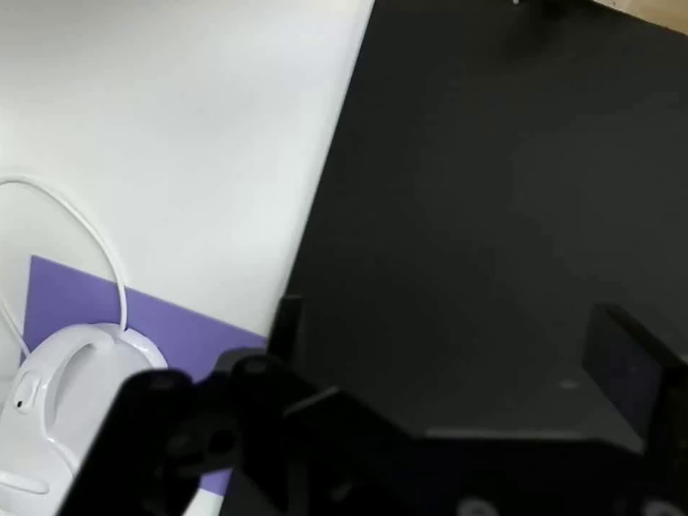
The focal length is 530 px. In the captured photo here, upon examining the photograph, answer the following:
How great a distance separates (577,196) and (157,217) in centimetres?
44.6

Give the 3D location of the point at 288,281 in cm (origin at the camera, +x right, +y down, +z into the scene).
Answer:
(-6.3, 2.6, 59.5)

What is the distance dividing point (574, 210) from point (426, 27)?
23.2cm

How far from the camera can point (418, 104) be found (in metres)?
0.511

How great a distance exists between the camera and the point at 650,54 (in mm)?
475

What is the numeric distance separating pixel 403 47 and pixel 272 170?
178 millimetres

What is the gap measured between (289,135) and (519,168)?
234 millimetres

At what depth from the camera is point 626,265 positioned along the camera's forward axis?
548 millimetres

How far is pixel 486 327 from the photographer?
0.590m

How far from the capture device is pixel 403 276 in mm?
578

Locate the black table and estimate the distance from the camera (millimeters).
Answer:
(460, 180), 533 millimeters

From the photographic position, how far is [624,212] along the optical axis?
52.8cm

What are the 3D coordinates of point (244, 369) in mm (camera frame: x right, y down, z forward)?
(-22, 24, 114)

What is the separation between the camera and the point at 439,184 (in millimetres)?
537

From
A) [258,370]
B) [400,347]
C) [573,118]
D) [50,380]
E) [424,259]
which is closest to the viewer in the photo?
[258,370]

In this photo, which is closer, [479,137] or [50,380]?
[50,380]

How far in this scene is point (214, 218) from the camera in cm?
57.9
